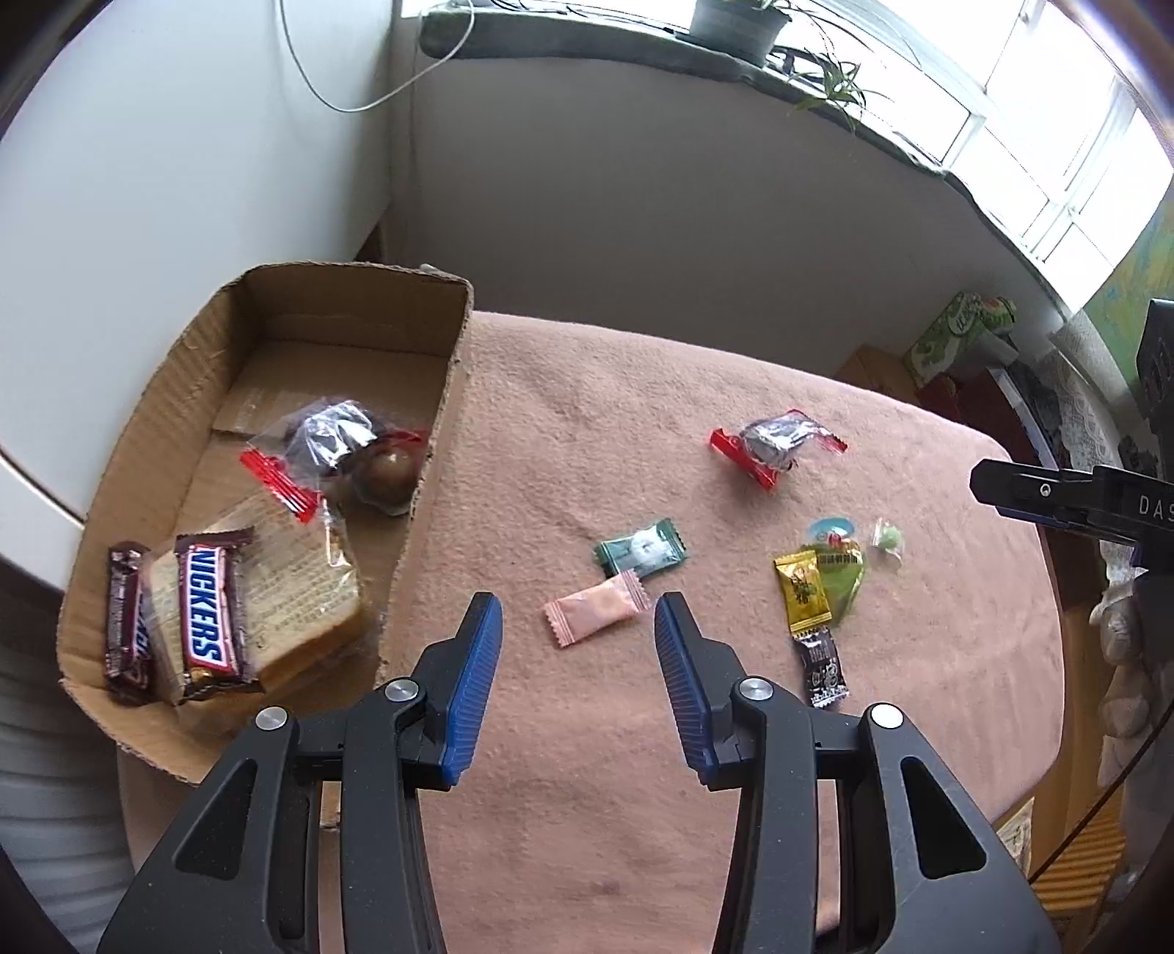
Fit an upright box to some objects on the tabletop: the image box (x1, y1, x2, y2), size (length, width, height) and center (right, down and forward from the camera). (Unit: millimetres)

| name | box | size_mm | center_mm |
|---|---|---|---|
| green candy packet | [806, 517, 865, 623] | [60, 26, 21] | [152, 54, 240] |

